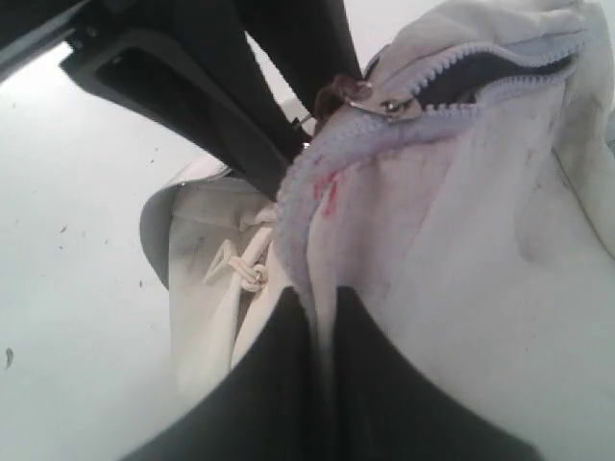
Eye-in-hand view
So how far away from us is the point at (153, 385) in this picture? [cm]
28.6 cm
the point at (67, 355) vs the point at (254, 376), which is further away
The point at (67, 355)
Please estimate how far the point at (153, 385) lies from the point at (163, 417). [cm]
2.0 cm
